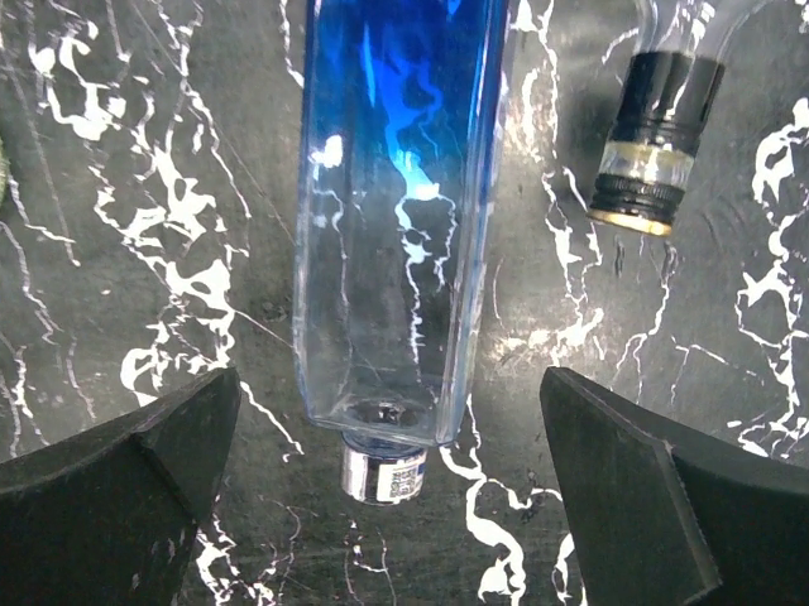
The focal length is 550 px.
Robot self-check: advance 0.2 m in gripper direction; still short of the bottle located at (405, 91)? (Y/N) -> N.
